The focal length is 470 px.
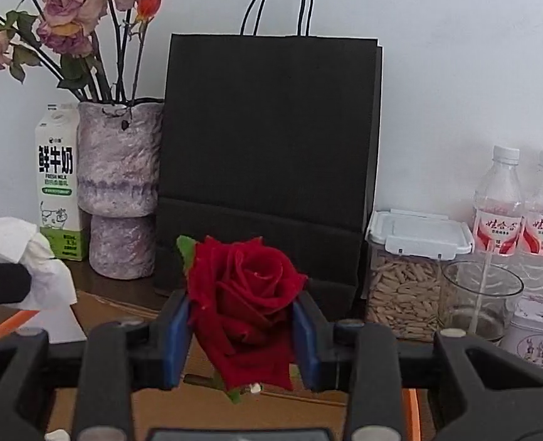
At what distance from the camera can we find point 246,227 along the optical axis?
536 mm

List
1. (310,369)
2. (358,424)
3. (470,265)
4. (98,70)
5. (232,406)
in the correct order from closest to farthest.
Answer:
(358,424), (310,369), (232,406), (470,265), (98,70)

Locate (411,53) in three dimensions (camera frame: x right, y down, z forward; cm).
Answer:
(17.5, -20.3, 53.4)

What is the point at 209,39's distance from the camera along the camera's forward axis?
0.507 meters

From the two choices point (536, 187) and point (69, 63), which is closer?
point (536, 187)

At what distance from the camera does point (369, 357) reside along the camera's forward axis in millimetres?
84

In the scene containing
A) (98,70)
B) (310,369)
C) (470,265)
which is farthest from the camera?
(98,70)

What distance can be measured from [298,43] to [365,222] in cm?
20.3

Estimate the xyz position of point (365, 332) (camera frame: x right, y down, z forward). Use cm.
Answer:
(2.0, 2.4, 9.7)

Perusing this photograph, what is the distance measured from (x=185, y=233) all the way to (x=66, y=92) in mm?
356

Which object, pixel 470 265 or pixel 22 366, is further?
pixel 470 265

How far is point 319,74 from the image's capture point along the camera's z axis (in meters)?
0.467

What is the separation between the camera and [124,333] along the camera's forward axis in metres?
0.092

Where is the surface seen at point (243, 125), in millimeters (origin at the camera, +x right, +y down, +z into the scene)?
(-31, -106, 513)

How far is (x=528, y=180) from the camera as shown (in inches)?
19.79

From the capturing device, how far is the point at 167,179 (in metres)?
0.554

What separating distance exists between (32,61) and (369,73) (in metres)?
0.420

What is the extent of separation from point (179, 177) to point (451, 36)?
378mm

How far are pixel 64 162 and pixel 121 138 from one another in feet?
0.430

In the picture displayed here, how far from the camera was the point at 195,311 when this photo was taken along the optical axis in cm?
12.7

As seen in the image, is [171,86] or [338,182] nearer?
[338,182]

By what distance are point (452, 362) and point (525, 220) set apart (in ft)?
1.635

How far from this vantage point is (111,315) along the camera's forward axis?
42.0 centimetres
